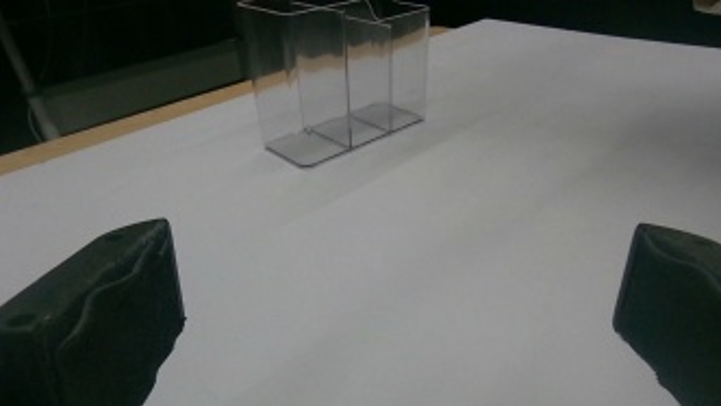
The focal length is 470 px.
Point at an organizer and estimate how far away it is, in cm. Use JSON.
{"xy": [337, 53], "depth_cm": 31.1}
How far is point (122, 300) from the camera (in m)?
0.073
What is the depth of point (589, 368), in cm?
18.8
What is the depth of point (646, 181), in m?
0.303
